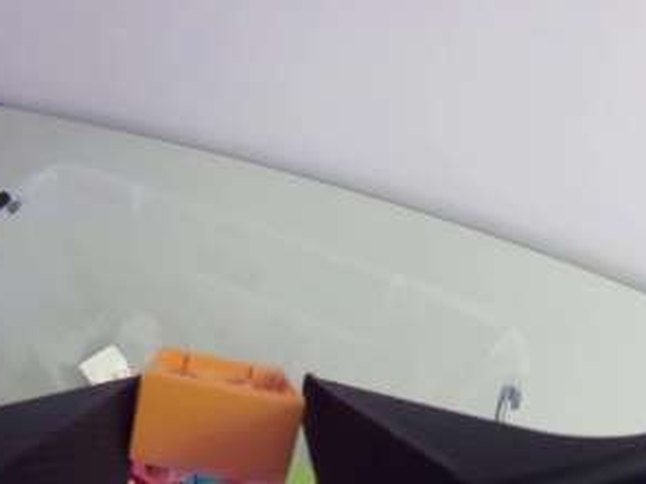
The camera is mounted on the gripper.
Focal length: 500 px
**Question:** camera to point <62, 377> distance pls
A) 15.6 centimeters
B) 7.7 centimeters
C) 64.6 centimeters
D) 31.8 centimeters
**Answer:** D

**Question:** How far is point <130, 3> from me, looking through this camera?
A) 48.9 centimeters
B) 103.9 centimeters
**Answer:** A

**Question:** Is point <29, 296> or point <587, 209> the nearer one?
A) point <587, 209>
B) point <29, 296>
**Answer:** B

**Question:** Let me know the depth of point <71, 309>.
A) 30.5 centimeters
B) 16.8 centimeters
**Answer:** A

